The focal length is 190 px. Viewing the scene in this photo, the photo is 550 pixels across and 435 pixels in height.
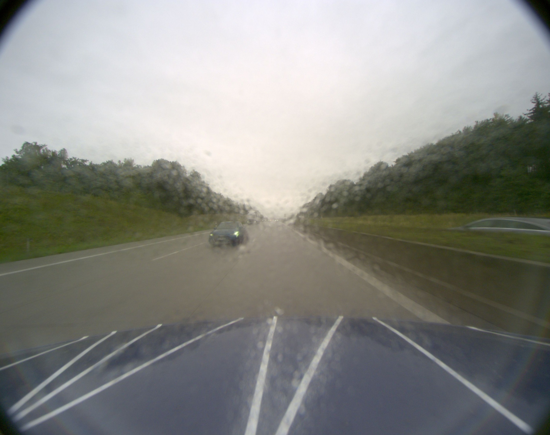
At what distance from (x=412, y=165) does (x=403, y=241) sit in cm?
6845

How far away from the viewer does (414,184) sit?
5962cm

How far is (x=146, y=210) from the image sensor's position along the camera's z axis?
107ft

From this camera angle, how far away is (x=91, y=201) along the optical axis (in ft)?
82.6

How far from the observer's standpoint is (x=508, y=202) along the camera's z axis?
3053cm

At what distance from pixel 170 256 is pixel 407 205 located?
233 feet

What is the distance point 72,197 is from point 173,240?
58.9ft

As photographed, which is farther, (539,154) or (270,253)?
(539,154)

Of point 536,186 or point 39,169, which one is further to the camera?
point 536,186

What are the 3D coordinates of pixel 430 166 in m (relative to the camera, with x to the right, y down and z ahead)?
(41.07, -14.08, 51.48)

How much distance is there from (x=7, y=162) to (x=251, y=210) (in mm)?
44164

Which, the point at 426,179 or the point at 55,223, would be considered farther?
the point at 426,179

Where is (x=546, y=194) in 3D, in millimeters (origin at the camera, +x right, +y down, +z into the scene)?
(36132, -3389, 25771)

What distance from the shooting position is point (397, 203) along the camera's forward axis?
6111cm

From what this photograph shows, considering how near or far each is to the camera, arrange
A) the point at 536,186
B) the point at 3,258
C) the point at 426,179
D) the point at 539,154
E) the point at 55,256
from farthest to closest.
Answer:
1. the point at 426,179
2. the point at 539,154
3. the point at 536,186
4. the point at 55,256
5. the point at 3,258

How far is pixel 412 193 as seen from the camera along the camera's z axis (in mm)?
59898

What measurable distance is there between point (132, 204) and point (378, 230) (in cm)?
3625

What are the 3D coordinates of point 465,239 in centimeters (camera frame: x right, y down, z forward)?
(534, 57, 545)

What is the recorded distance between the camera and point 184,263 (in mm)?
7693

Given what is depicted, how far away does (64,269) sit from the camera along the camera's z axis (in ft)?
24.1

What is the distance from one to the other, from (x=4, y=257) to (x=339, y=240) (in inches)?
620

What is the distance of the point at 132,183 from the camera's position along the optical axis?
35.5 metres

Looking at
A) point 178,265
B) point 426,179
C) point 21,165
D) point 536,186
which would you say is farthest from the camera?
point 426,179
